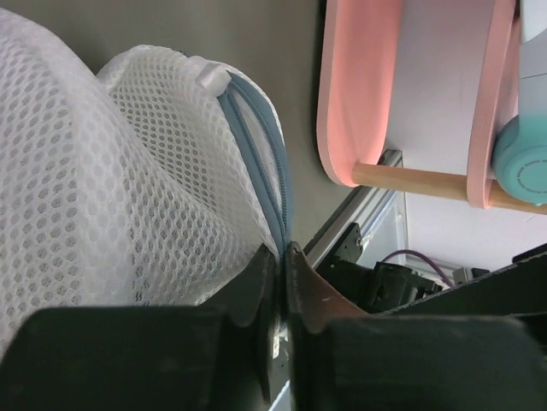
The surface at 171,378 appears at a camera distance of 3.0 cm.
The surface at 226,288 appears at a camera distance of 9.2 cm.
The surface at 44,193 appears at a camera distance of 12.1 cm.
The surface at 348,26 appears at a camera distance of 38.7 cm.
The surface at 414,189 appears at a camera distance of 41.3 cm.
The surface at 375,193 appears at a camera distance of 60.5 cm.
